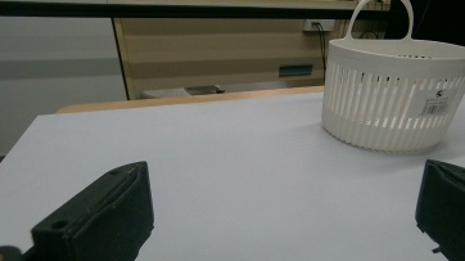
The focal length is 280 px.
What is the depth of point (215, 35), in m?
1.353
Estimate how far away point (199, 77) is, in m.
1.439
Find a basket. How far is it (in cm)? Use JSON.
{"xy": [397, 84], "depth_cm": 26.5}
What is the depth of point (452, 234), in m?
0.078
